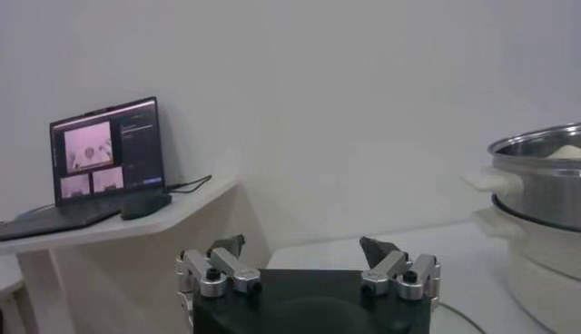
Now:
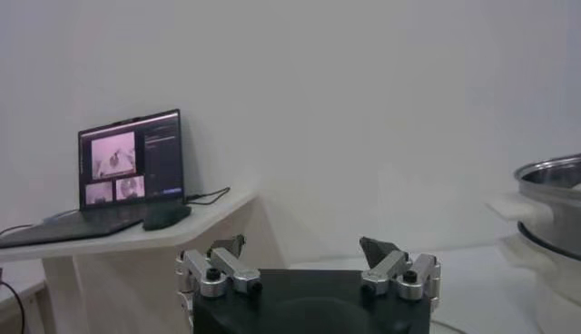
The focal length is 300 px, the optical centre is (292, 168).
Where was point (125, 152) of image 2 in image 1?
[101, 143]
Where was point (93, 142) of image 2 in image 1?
[66, 133]
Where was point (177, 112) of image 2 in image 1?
[153, 100]
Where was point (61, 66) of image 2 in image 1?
[25, 54]
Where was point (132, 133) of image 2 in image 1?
[106, 123]
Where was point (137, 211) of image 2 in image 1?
[115, 201]
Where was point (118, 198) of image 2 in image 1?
[96, 190]
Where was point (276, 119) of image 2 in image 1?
[256, 104]
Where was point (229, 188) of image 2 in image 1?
[210, 176]
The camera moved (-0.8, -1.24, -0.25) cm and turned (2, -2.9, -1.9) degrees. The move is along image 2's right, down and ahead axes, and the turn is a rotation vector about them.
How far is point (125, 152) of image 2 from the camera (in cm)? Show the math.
Match in image 1: (101, 143)
Lens distortion: small
Corrected for the turn = (101, 143) rotated by (-2, 2.9, 1.9) degrees = (123, 148)
Shift in y = 148 − 152 = -4 px, too small to triangulate
Depth ≈ 85.6 cm
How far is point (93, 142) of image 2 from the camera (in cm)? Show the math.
Match in image 1: (66, 133)
Lens distortion: small
Corrected for the turn = (66, 133) rotated by (-2, 2.9, 1.9) degrees = (91, 138)
Shift in y = 138 − 142 = -4 px, too small to triangulate
Depth ≈ 89.2 cm
